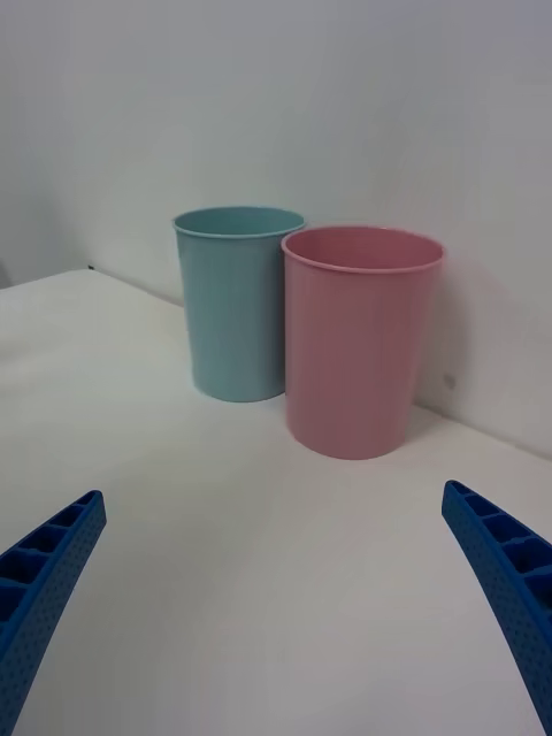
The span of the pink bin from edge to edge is 0.140 m.
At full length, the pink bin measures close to 0.264 m.
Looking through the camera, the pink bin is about 0.415 m away.
